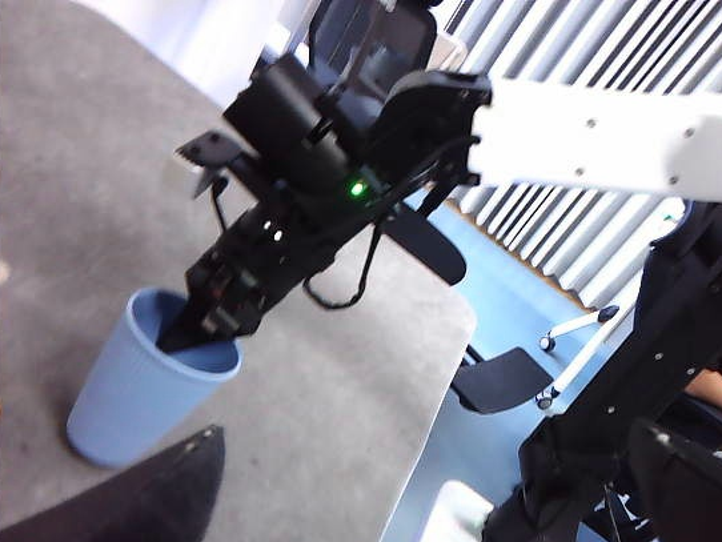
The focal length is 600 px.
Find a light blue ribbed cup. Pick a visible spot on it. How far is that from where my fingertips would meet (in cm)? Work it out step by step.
Where the fingertips would meet: at (427, 442), depth ≈ 13.3 cm
Light blue ribbed cup: at (141, 389), depth ≈ 38.2 cm
Ahead = object depth - fingertip depth = 38.2 - 13.3 = 24.9 cm
Right of the fingertips ≈ -18.0 cm
Down from the fingertips ≈ 1.6 cm
Total distance = sqrt(ahead^2 + right^2 + down^2) = sqrt(24.9^2 + (-18.0)^2 + 1.6^2) = 30.8 cm
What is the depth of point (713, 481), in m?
0.102
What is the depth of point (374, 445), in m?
0.607
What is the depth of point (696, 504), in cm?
10.6
